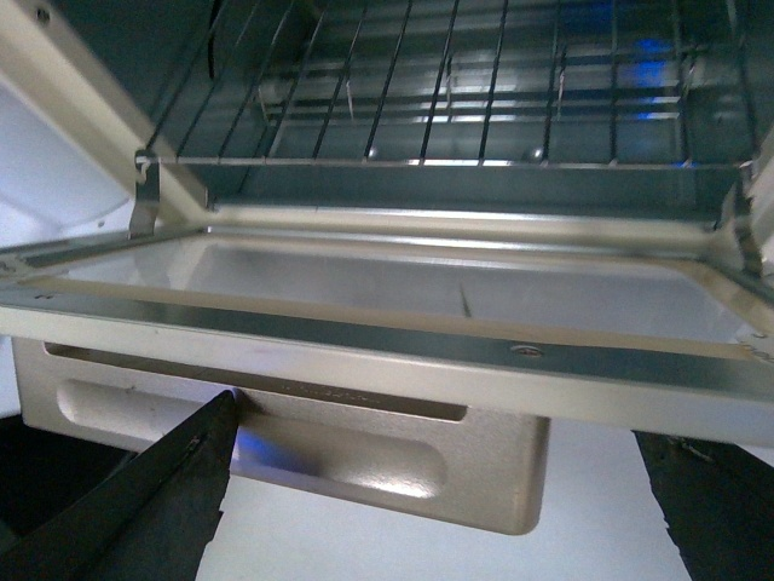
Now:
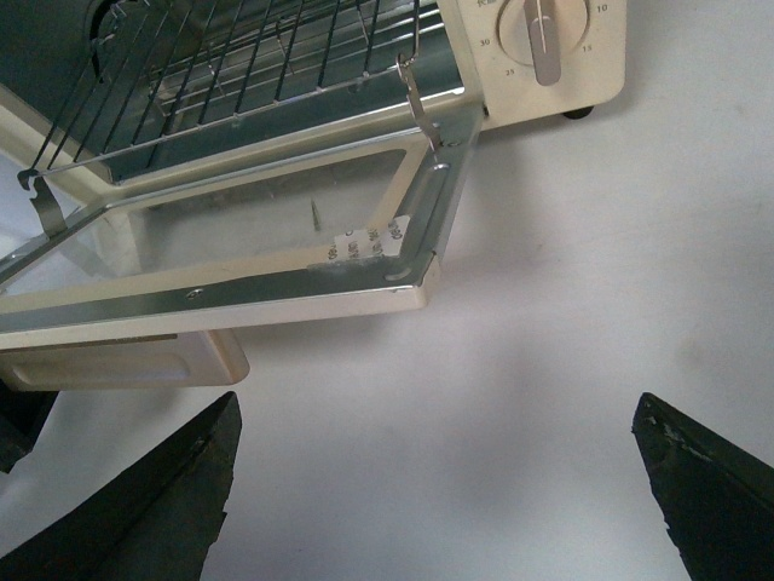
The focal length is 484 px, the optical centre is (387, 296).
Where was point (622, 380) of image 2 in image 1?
out of view
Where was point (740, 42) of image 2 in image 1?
out of view
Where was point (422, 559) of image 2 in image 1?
out of view
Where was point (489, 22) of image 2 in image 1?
out of view
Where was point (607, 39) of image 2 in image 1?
out of view
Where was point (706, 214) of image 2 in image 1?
out of view
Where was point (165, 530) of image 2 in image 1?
on the gripper
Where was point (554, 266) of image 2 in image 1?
hidden
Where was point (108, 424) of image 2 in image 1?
hidden
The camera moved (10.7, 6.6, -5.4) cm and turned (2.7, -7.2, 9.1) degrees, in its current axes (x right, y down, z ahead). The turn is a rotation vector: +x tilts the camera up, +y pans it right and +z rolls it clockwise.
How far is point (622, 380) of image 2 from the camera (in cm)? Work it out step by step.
In image 1: out of view, so can't triangulate
Estimated depth ≈ 19.2 cm
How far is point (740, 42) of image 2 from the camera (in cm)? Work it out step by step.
In image 1: out of view, so can't triangulate
Estimated depth ≈ 24.4 cm
